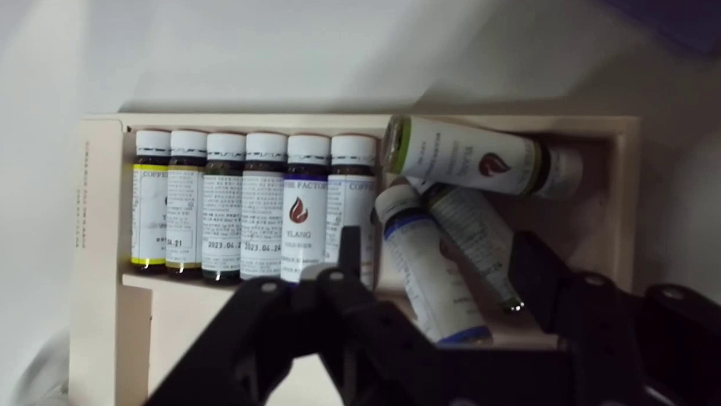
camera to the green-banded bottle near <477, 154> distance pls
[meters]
approx. 0.164 meters
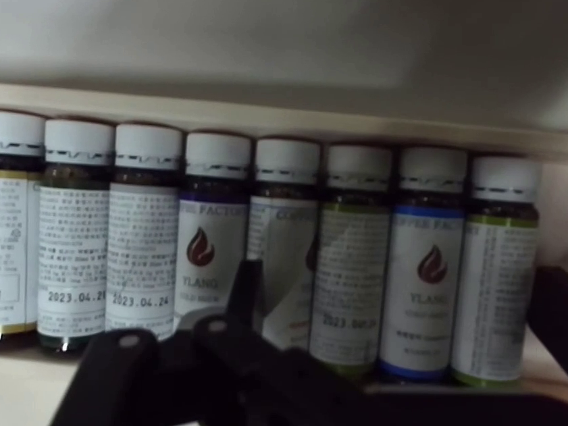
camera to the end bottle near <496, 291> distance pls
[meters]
approx. 0.150 meters
